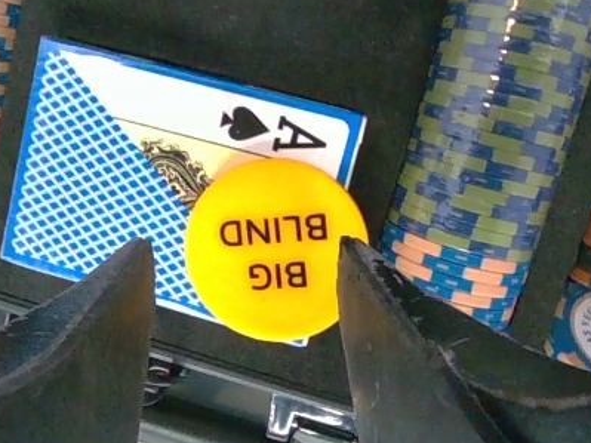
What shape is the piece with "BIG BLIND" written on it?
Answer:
It is a round, flat disc.
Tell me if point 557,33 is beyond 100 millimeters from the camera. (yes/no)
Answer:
yes
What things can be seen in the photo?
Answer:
card deck, big blind button, poker chips, black case, gripper fingers
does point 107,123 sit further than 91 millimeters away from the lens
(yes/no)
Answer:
yes
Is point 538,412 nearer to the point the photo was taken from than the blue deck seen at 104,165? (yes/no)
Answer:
yes
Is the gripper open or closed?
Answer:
It is open
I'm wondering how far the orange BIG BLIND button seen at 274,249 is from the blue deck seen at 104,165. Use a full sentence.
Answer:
The distance from the blue deck seen at 104,165 to the orange BIG BLIND button seen at 274,249 is 52 millimeters.
